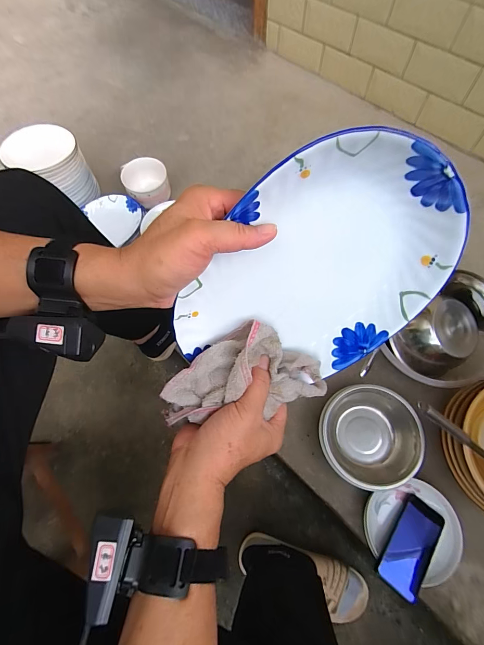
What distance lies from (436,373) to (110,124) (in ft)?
4.130

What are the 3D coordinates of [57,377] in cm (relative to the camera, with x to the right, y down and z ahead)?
(-47.9, 14.3, 82.4)

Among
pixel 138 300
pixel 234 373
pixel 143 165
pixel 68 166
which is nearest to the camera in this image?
pixel 138 300

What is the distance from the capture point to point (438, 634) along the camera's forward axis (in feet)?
2.027

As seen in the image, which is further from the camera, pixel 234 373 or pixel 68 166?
pixel 68 166

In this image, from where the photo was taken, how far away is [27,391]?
385 millimetres

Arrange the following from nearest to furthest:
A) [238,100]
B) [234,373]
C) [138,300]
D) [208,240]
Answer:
[208,240] → [138,300] → [234,373] → [238,100]

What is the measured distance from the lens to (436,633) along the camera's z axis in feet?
2.034

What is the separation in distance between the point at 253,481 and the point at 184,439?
1.697ft

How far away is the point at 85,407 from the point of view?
80.5cm

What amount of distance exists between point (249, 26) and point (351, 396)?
158.8cm

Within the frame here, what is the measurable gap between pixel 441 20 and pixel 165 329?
115.2cm

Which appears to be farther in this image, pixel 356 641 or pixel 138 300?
pixel 356 641

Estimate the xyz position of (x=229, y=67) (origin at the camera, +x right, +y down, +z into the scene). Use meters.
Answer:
(-0.049, -1.031, 1.282)

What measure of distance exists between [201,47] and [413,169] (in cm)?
152.7

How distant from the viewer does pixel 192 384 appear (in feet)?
1.052

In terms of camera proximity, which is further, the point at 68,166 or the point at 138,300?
the point at 68,166

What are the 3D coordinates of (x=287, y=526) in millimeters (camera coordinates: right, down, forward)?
(101, 453, 706)

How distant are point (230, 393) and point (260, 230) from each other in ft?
0.500

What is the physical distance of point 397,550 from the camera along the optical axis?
22.91 inches

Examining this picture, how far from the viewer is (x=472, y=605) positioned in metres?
0.587

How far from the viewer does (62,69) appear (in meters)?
1.260

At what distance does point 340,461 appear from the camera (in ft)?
2.101
